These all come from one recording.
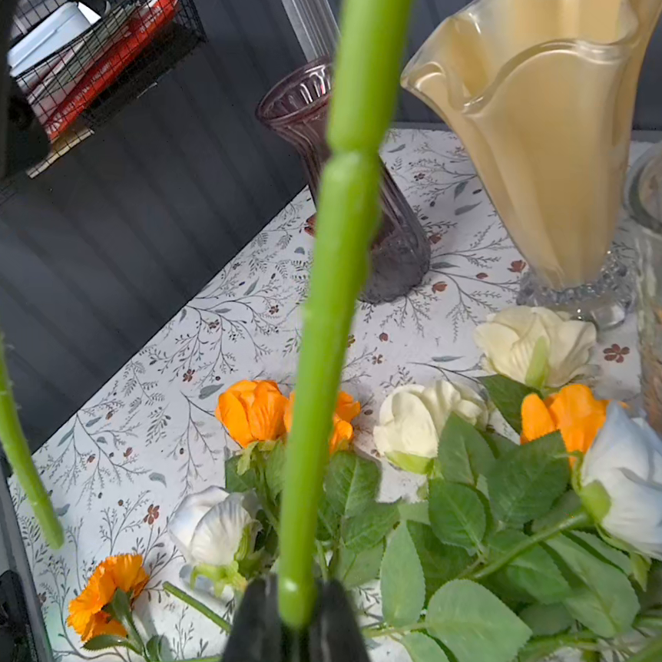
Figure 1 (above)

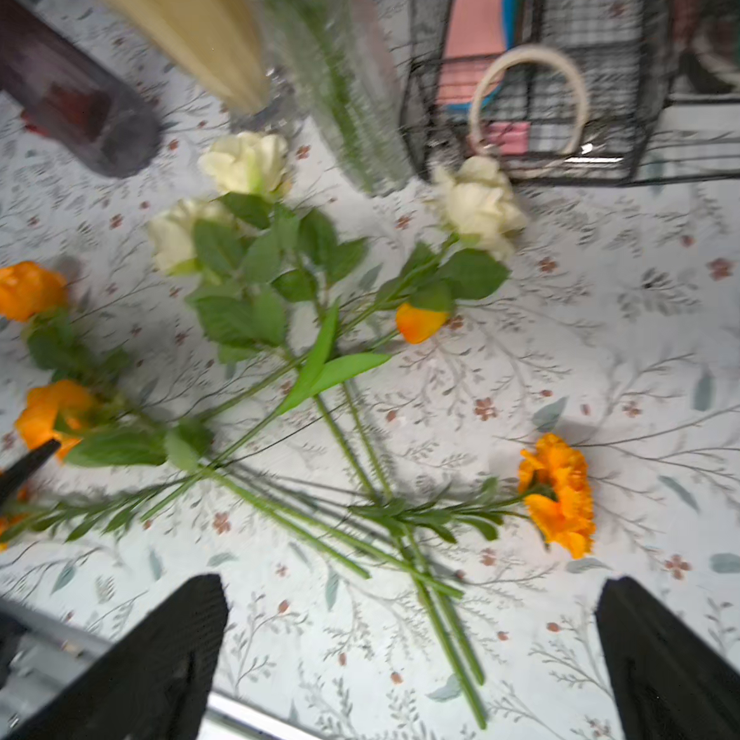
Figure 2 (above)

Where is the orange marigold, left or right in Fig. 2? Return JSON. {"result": "right"}
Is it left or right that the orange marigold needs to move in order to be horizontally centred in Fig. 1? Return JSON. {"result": "right"}
